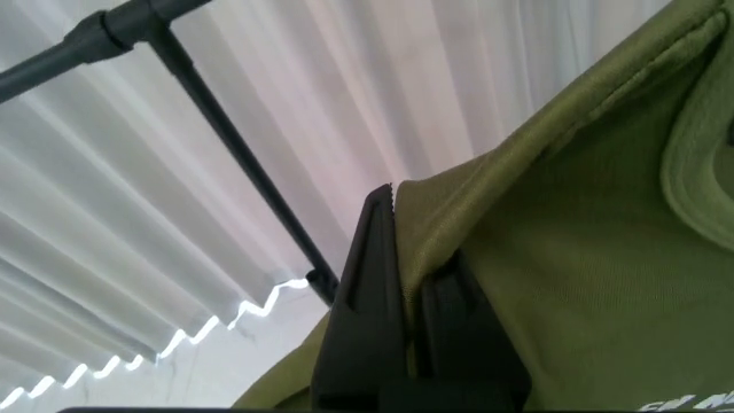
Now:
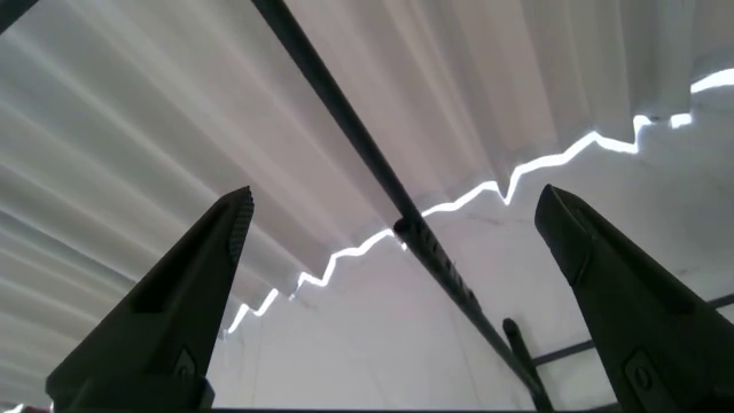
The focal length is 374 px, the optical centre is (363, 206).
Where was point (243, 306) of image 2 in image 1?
[179, 332]
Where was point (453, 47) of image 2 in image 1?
[397, 112]
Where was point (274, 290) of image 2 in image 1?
[214, 317]
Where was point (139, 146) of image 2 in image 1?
[94, 167]
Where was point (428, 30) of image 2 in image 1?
[375, 96]
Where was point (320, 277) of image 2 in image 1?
[262, 306]
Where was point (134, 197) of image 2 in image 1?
[82, 215]
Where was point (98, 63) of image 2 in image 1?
[64, 89]
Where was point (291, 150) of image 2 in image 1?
[244, 186]
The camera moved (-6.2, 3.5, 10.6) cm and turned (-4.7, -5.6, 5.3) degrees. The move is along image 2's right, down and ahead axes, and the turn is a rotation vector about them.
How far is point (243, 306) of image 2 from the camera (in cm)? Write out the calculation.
Same point in image 1: (179, 332)
Lens distortion: small
With the camera's turn undone = (179, 332) rotated by (4.7, 5.6, -5.3) degrees = (236, 308)
Disparity in x = 236 - 243 = -7 px, too small to triangulate
Estimated depth ≈ 157.8 cm
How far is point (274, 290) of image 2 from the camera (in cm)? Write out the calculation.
Same point in image 1: (214, 317)
Lens distortion: small
With the camera's turn undone = (214, 317) rotated by (4.7, 5.6, -5.3) degrees = (266, 292)
Disparity in x = 266 - 274 = -8 px, too small to triangulate
Estimated depth ≈ 155.9 cm
